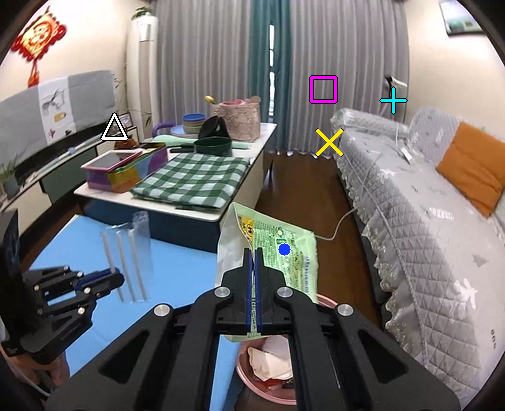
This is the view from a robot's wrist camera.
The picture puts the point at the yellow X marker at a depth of 1.9 metres.
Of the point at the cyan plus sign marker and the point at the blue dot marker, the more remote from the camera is the point at the cyan plus sign marker.
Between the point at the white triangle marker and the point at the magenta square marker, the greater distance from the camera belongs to the point at the magenta square marker.
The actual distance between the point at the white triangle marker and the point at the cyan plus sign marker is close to 2.8 metres.
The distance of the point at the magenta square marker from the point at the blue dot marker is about 2.1 metres.
